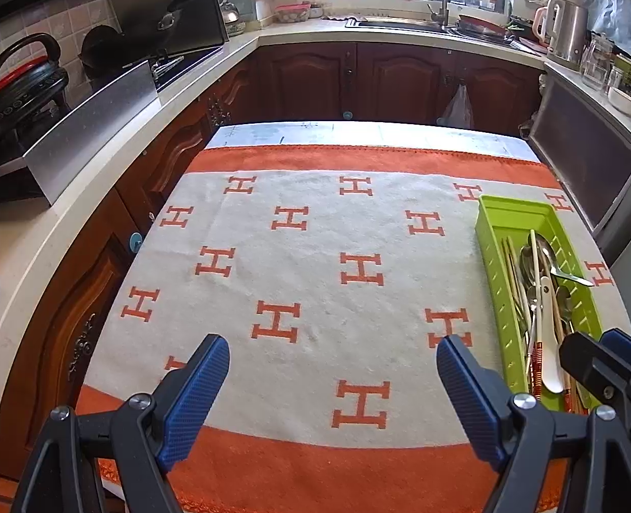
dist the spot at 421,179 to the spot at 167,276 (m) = 0.382
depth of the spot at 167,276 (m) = 0.358
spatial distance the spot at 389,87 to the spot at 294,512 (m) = 1.186
